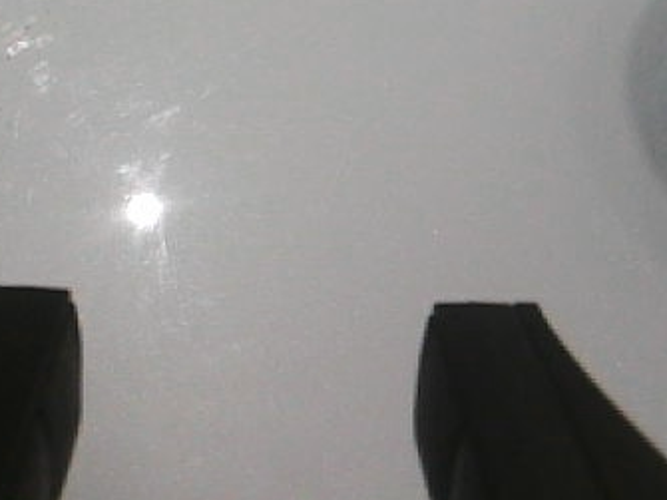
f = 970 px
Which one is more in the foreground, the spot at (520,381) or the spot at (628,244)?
In the comparison between the spot at (520,381) and the spot at (628,244), the closer to the camera is the spot at (520,381).
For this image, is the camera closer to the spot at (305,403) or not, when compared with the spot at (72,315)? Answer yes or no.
no
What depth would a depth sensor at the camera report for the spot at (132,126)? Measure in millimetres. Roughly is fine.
In this image, the depth of the spot at (132,126) is roughly 394 mm.
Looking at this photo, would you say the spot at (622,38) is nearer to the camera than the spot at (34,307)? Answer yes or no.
no
